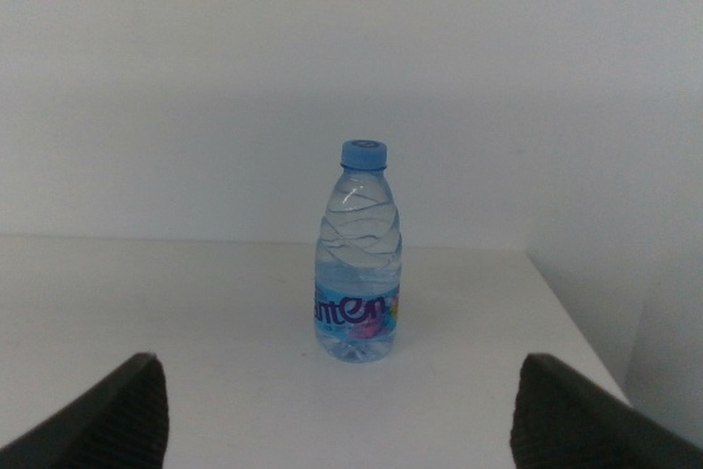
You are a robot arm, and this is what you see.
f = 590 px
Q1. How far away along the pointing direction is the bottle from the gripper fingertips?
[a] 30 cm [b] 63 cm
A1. a

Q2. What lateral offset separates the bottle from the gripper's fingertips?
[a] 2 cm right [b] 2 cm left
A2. a

